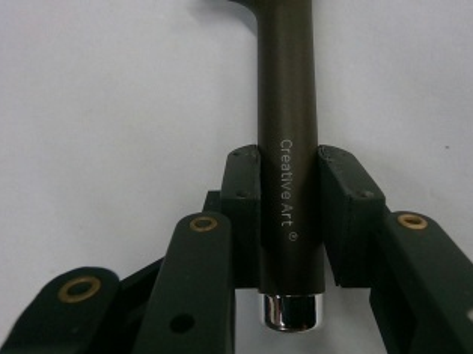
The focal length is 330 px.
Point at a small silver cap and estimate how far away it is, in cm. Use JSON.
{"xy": [289, 312], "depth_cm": 7.7}
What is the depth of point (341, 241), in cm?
7.3
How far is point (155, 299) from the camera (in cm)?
5.1
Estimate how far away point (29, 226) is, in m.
0.123
